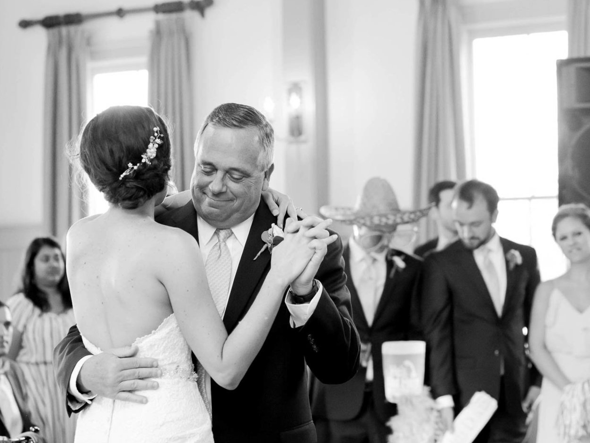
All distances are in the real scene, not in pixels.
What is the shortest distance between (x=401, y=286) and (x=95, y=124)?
2.78 m

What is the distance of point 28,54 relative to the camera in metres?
8.96

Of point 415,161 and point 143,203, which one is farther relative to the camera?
point 415,161

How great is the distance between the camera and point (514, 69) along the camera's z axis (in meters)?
7.46

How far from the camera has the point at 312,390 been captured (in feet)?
14.8

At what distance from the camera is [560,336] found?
4.29 m

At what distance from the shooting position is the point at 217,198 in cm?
213

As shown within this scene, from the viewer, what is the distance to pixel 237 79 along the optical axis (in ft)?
26.6

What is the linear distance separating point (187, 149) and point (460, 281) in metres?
4.11

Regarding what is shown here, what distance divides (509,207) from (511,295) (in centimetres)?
300

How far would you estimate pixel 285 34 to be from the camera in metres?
7.61

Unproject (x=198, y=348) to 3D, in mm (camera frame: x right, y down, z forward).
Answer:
(-199, 262, 1886)

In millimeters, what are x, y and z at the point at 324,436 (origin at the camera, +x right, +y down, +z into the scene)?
(142, 1040, 4455)

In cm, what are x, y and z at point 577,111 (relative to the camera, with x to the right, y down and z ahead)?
(154, -60, 502)

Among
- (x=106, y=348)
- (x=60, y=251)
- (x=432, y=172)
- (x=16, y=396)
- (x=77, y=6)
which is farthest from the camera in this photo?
(x=77, y=6)

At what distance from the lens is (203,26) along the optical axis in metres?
8.27

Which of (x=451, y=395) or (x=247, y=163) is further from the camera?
(x=451, y=395)

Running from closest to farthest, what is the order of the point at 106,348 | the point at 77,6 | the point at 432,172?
the point at 106,348, the point at 432,172, the point at 77,6

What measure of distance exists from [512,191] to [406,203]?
85cm

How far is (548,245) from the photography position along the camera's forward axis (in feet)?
23.7

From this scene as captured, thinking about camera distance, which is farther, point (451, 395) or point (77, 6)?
point (77, 6)

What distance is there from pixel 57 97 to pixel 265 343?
6921 mm

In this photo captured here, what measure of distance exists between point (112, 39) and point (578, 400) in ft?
19.7
